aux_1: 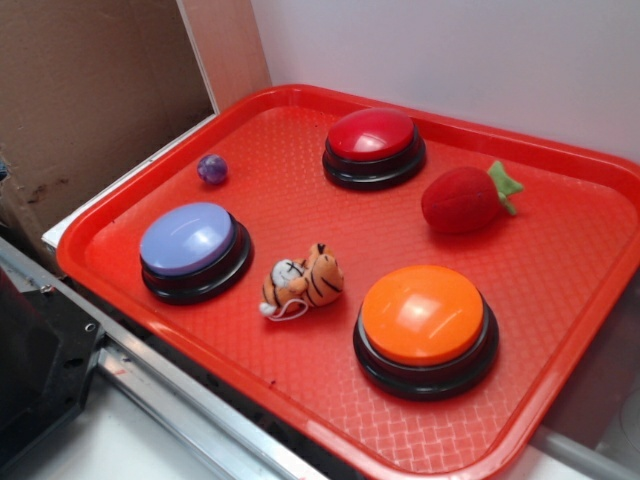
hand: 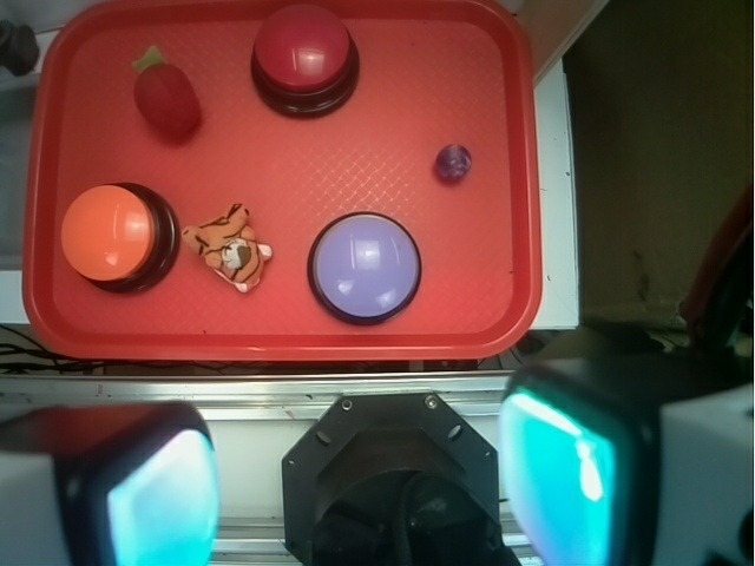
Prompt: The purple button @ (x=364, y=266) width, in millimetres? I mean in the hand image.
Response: 80

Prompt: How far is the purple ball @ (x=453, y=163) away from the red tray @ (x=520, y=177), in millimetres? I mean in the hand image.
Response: 61

